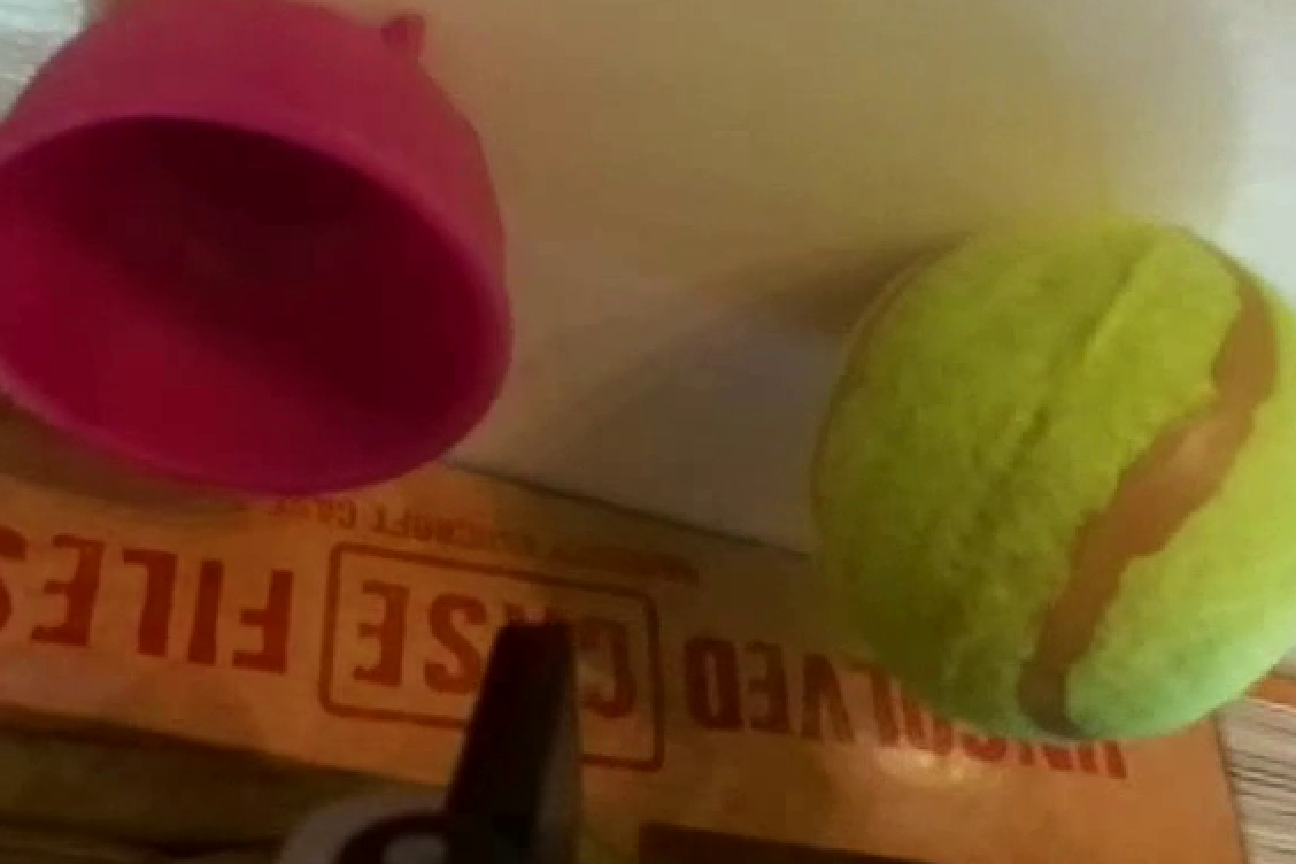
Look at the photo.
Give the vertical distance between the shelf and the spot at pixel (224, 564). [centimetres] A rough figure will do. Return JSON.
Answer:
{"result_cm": 3}
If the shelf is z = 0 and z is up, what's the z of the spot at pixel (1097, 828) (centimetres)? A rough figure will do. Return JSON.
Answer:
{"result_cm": 4}
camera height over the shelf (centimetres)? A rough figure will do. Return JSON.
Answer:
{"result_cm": 16}
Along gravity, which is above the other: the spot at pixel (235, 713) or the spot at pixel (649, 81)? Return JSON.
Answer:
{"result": "spot at pixel (235, 713)"}
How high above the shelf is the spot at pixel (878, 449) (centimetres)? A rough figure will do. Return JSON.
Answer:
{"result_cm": 4}
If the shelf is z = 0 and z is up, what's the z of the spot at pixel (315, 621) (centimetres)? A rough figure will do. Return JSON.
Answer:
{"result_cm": 3}
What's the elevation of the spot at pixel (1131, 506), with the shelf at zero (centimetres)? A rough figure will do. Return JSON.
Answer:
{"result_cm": 5}
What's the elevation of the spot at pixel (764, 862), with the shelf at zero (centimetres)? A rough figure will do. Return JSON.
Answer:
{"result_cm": 7}
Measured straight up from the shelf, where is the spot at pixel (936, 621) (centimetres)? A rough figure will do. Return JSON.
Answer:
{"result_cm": 5}
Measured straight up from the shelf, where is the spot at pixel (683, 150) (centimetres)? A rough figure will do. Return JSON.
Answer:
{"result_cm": 0}
